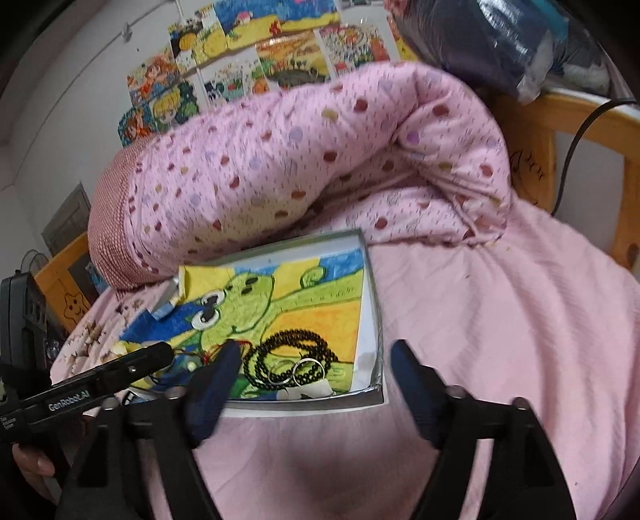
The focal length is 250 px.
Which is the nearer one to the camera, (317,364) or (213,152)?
(317,364)

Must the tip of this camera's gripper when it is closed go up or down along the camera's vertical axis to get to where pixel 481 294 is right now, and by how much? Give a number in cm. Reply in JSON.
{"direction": "up", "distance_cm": 2.1}

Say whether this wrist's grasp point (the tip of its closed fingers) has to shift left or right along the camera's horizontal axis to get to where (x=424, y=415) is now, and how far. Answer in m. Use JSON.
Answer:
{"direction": "right", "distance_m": 0.039}

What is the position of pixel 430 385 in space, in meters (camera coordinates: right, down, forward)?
(0.043, 0.040, 0.080)

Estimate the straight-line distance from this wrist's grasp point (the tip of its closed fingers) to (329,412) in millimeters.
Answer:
93

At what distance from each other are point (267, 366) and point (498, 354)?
0.718ft

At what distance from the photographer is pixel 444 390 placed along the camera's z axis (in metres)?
0.076

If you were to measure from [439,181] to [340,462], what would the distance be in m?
0.335

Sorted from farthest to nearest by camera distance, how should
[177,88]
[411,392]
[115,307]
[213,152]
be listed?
[177,88] → [115,307] → [213,152] → [411,392]

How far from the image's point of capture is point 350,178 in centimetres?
36.1

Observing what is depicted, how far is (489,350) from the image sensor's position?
16.0 cm

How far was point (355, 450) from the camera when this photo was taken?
14.9cm

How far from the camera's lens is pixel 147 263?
423 millimetres

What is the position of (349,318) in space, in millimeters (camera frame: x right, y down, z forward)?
(36, 43, 263)

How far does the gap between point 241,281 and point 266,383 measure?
20.6 centimetres

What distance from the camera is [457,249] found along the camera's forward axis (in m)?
0.277

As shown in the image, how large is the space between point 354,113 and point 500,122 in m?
0.296

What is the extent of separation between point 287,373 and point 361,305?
0.111 meters

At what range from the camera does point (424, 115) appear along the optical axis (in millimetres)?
228

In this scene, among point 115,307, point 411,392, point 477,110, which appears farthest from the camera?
point 115,307

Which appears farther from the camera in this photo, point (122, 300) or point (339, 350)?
point (122, 300)

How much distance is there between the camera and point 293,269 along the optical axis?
0.363 m

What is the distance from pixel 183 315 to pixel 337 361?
27.7 centimetres

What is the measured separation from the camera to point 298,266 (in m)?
0.363

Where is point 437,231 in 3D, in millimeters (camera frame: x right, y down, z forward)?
(158, -61, 289)

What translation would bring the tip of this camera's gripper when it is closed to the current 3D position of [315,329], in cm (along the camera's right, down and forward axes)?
(-0.2, 1.8, 13.6)
